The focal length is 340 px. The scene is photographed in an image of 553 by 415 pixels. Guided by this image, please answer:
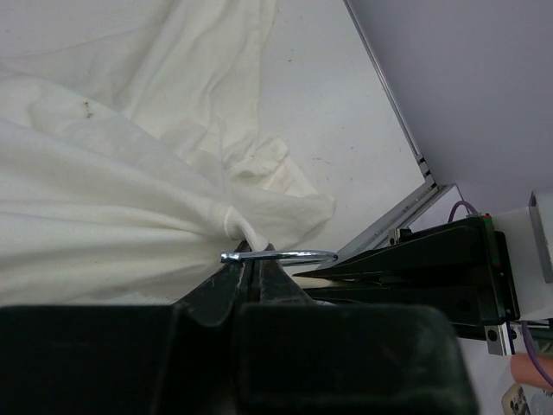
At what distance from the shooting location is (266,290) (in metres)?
0.090

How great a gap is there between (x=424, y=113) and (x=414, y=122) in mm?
28

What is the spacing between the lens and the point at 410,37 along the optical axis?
64.0 centimetres

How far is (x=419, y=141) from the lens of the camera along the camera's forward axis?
28.36 inches

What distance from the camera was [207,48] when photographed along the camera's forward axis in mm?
416

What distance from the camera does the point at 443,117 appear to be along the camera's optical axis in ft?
2.182

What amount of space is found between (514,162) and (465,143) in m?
0.090

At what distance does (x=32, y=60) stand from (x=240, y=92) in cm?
23.5

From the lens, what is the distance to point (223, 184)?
41.4cm

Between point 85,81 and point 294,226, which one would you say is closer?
point 85,81

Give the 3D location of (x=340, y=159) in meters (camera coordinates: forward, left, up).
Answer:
(0.563, -0.118, 0.085)

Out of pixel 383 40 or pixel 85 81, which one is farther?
pixel 383 40

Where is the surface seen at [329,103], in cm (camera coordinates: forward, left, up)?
(56.9, -10.0, 18.1)

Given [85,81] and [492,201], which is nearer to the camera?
[85,81]

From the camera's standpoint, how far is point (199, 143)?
16.22 inches

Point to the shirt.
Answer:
[104, 217]

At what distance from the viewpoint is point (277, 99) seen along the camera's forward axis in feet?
1.681

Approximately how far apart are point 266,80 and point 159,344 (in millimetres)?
515
